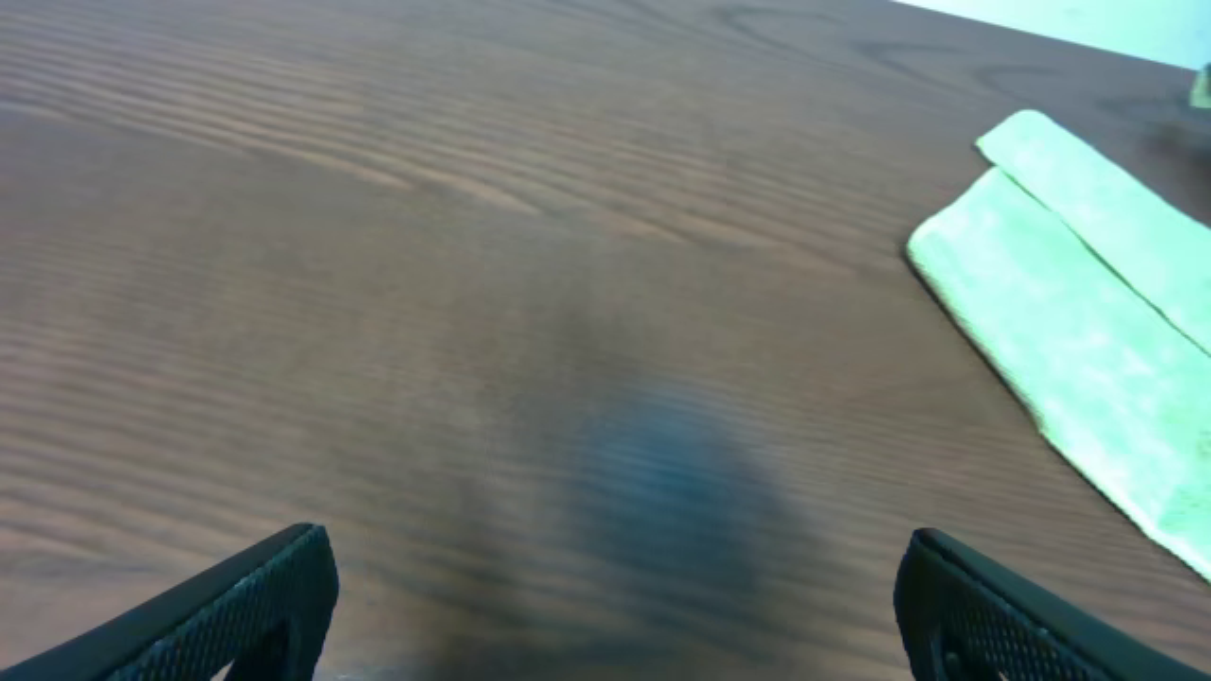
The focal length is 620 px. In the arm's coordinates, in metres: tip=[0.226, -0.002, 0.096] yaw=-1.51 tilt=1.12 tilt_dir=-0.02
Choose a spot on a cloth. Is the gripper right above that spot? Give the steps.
Cloth: pixel (1083, 320)
Going straight down, the gripper lands at: (542, 675)
Error right in the image ≈ 0.264 m
Error up in the image ≈ 0.169 m
Image right, in the arm's axes = (cos(yaw), sin(yaw)) = (cos(-1.51), sin(-1.51)) = (0.061, -0.998)
Image up, in the arm's axes = (-sin(yaw), cos(yaw)) = (0.998, 0.061)
Move = error right · image right + error up · image up = 0.264 · (0.061, -0.998) + 0.169 · (0.998, 0.061) = (0.185, -0.253) m
Target = tip + move = (0.226, -0.002) + (0.185, -0.253) = (0.411, -0.255) m
Length of the move = √(0.185² + (-0.253)²) = 0.313 m
Lined up (within 0.02 m)? 0.313 ≥ 0.02, so no
